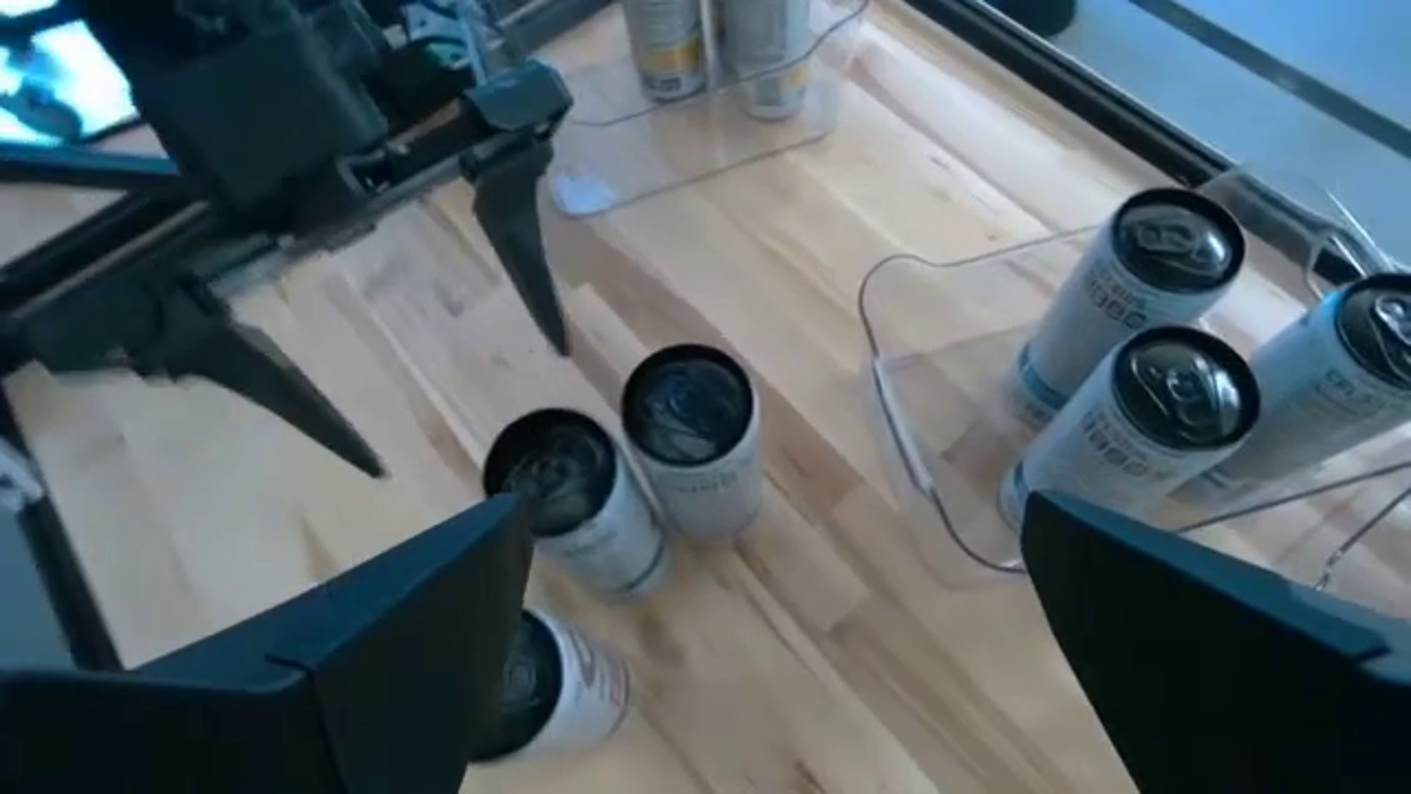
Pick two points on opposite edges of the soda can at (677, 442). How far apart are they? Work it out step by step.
Actual span ≈ 5.1 cm
Edges: (630, 445), (758, 439)
Span in pixels = sqrt((758 - 630)^2 + (445 - 439)^2) = 128 px
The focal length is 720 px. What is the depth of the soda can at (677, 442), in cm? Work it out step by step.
Distance from the camera = focal length * actual span / span in pixels = 720 * 5.1 / 128 = 28.7 cm
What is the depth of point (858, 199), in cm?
51.4
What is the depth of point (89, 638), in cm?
42.2
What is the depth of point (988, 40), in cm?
55.8
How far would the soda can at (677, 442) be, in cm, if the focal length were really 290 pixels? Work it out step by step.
Distance from the camera = focal length * actual span / span in pixels = 290 * 5.1 / 128 = 11.6 cm
